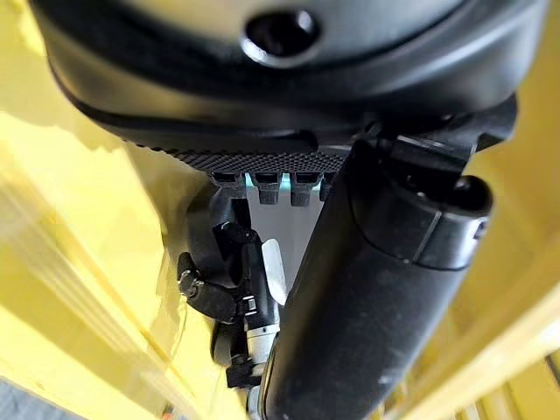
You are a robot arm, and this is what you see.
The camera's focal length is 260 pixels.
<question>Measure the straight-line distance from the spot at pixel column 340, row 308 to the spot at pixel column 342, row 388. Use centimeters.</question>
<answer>3.2</answer>
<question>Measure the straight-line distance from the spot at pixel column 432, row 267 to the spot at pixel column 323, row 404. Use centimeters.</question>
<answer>6.1</answer>
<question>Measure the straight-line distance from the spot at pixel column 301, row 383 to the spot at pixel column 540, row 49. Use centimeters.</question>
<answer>24.5</answer>
